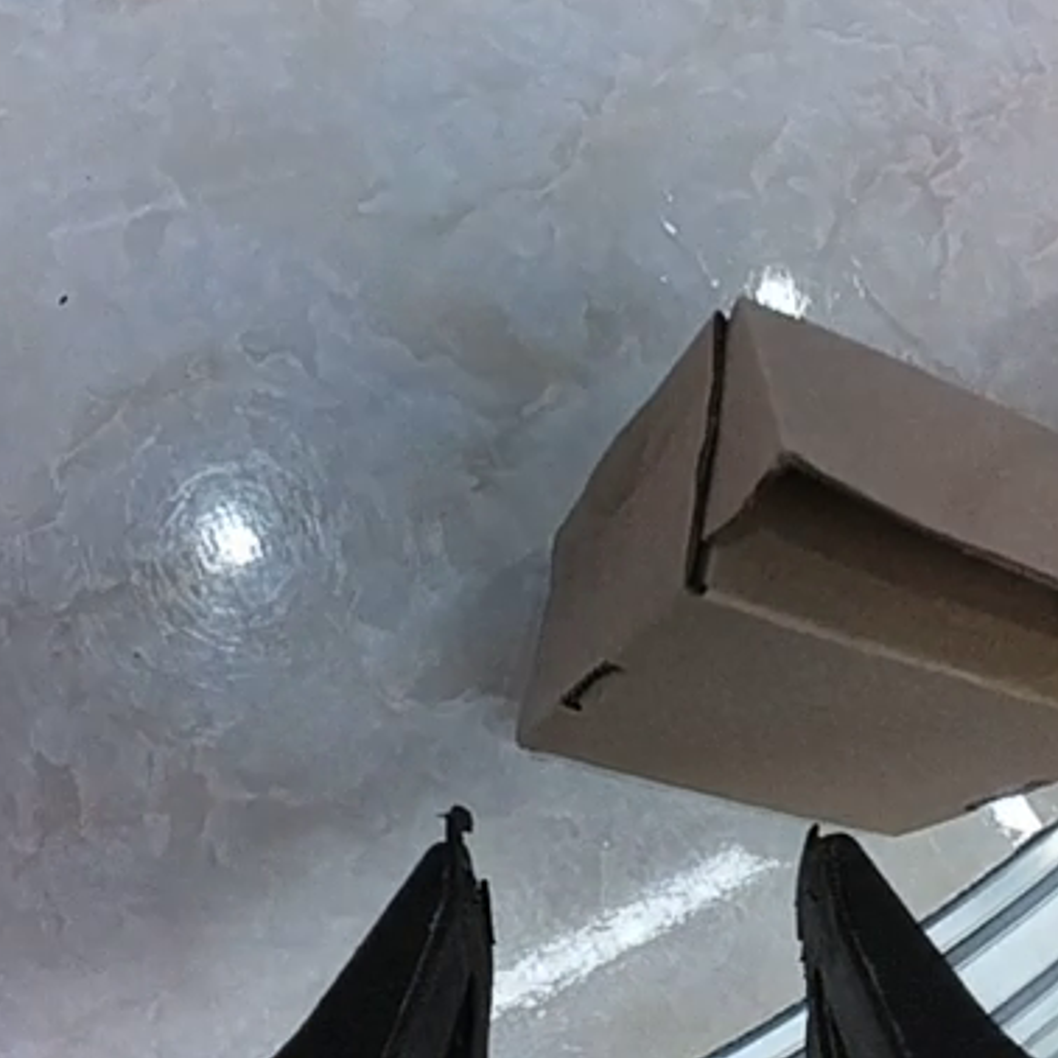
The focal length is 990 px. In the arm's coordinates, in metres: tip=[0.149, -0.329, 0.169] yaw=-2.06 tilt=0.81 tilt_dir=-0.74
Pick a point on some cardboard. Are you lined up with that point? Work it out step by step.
Cardboard: at (846, 586)
Going straight down, the gripper lands at: (486, 780)
Error right in the picture ~ 0.045 m
Error up in the picture ~ 0.036 m
Picture right, in the arm's axes = (cos(yaw), sin(yaw)) = (cos(-2.06), sin(-2.06)) = (-0.470, -0.883)
Picture up, in the arm's axes = (-sin(yaw), cos(yaw)) = (0.883, -0.470)
Move = error right * picture right + error up * picture up = 0.045 * (-0.470, -0.883) + 0.036 * (0.883, -0.470) = (0.011, -0.057) m
Goal = tip + move = (0.149, -0.329) + (0.011, -0.057) = (0.160, -0.386) m
Length of the move = sqrt(0.011**2 + (-0.057)**2) = 0.058 m
Lined up (within 0.02 m)? 0.058 >= 0.02, so no
